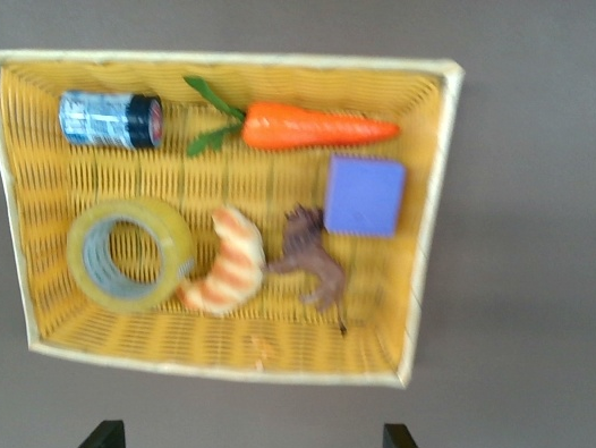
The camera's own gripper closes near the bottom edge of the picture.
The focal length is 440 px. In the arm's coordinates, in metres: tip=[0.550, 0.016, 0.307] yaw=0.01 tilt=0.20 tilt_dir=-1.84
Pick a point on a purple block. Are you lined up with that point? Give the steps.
Purple block: at (366, 187)
Going straight down, the gripper lands at: (288, 249)
Gap right in the image ≈ 0.070 m
Gap up in the image ≈ 0.062 m
Image right, in the arm's axes = (cos(yaw), sin(yaw)) = (cos(0.01), sin(0.01)) = (1.000, 0.010)
Image up, in the arm's axes = (-sin(yaw), cos(yaw)) = (-0.010, 1.000)
Move = gap right × image right + gap up × image up = 0.070 × (1.000, 0.010) + 0.062 × (-0.010, 1.000) = (0.069, 0.063) m
Target = tip + move = (0.550, 0.016) + (0.069, 0.063) = (0.619, 0.079) m
Distance to move = √(0.069² + 0.063²) = 0.093 m
Lined up (within 0.02 m)? 0.093 ≥ 0.02, so no
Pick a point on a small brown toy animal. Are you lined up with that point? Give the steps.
Small brown toy animal: at (303, 250)
Going straight down, the gripper lands at: (288, 249)
Gap right in the image ≈ 0.014 m
Gap up in the image ≈ 0.000 m
Image right, in the arm's axes = (cos(yaw), sin(yaw)) = (cos(0.01), sin(0.01)) = (1.000, 0.010)
Image up, in the arm's axes = (-sin(yaw), cos(yaw)) = (-0.010, 1.000)
Move = gap right × image right + gap up × image up = 0.014 × (1.000, 0.010) + 0.000 × (-0.010, 1.000) = (0.014, 0.000) m
Target = tip + move = (0.550, 0.016) + (0.014, 0.000) = (0.564, 0.016) m
Distance to move = √(0.014² + 0.000²) = 0.014 m
Lined up (within 0.02 m)? 0.014 < 0.02, so yes
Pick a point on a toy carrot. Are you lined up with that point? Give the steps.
Toy carrot: at (270, 125)
Going straight down, the gripper lands at: (288, 249)
Gap right in the image ≈ -0.015 m
Gap up in the image ≈ 0.115 m
Image right, in the arm's axes = (cos(yaw), sin(yaw)) = (cos(0.01), sin(0.01)) = (1.000, 0.010)
Image up, in the arm's axes = (-sin(yaw), cos(yaw)) = (-0.010, 1.000)
Move = gap right × image right + gap up × image up = -0.015 × (1.000, 0.010) + 0.115 × (-0.010, 1.000) = (-0.016, 0.115) m
Target = tip + move = (0.550, 0.016) + (-0.016, 0.115) = (0.534, 0.131) m
Distance to move = √((-0.016)² + 0.115²) = 0.116 m
Lined up (within 0.02 m)? 0.116 ≥ 0.02, so no
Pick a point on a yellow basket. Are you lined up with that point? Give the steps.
Yellow basket: at (275, 339)
Going straight down, the gripper lands at: (288, 249)
Gap right in the image ≈ -0.015 m
Gap up in the image ≈ -0.101 m
Image right, in the arm's axes = (cos(yaw), sin(yaw)) = (cos(0.01), sin(0.01)) = (1.000, 0.010)
Image up, in the arm's axes = (-sin(yaw), cos(yaw)) = (-0.010, 1.000)
Move = gap right × image right + gap up × image up = -0.015 × (1.000, 0.010) + (-0.101) × (-0.010, 1.000) = (-0.014, -0.101) m
Target = tip + move = (0.550, 0.016) + (-0.014, -0.101) = (0.536, -0.085) m
Distance to move = √((-0.014)² + (-0.101)²) = 0.102 m
Lined up (within 0.02 m)? 0.102 ≥ 0.02, so no
